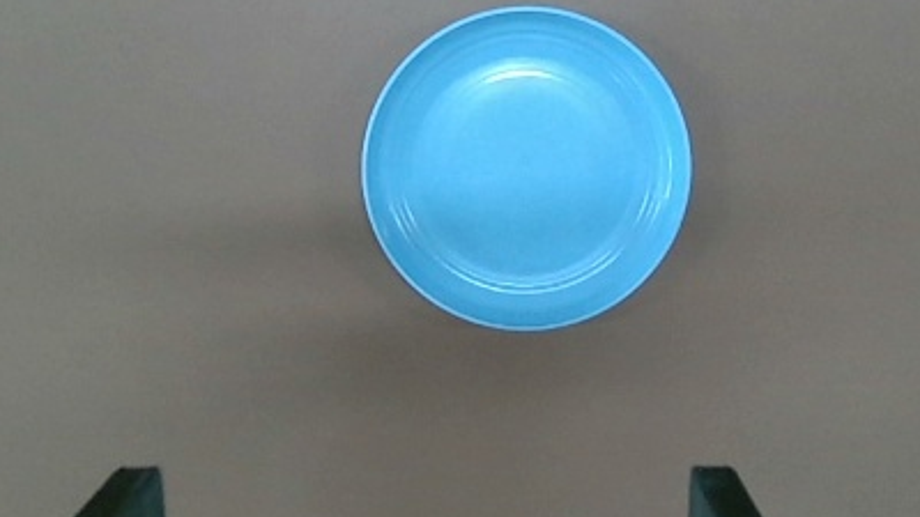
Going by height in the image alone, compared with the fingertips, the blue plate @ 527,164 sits higher.
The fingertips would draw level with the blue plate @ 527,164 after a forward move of 0.392 metres.
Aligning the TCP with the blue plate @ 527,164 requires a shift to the right.
